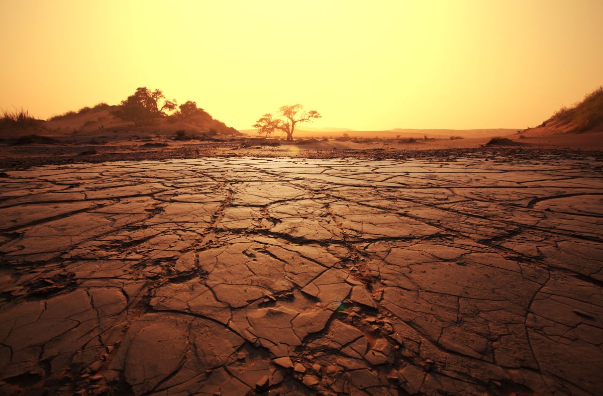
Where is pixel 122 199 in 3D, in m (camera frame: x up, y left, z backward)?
(-0.02, 2.24, -3.13)

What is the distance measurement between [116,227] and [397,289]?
246cm

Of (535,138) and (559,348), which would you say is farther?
(535,138)

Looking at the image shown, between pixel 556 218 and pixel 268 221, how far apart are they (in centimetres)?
288

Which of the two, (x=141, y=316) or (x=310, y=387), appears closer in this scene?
(x=310, y=387)

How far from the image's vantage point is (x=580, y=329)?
1.19m

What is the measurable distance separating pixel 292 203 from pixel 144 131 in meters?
19.5

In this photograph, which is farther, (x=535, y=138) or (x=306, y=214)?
(x=535, y=138)

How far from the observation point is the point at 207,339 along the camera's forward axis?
1163mm

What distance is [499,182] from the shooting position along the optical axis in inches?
158

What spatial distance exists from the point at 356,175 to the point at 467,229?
2.73 metres

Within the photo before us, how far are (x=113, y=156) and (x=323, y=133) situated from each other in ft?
198

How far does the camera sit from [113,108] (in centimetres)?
2786

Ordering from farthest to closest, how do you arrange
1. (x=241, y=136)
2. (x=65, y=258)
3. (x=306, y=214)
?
(x=241, y=136) → (x=306, y=214) → (x=65, y=258)

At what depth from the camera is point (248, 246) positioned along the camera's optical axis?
198cm

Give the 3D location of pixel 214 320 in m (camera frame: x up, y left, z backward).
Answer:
(-0.62, 0.44, -1.27)

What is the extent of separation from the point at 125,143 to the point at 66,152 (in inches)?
167

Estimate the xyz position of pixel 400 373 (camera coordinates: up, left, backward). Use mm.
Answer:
(-709, -400, -1011)

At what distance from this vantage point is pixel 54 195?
3139 millimetres

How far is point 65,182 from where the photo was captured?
3.81 metres

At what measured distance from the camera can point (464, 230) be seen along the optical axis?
2281mm

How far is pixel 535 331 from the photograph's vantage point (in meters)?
1.18

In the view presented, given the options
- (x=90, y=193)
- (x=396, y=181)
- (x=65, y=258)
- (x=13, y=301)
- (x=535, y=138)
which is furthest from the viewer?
(x=535, y=138)
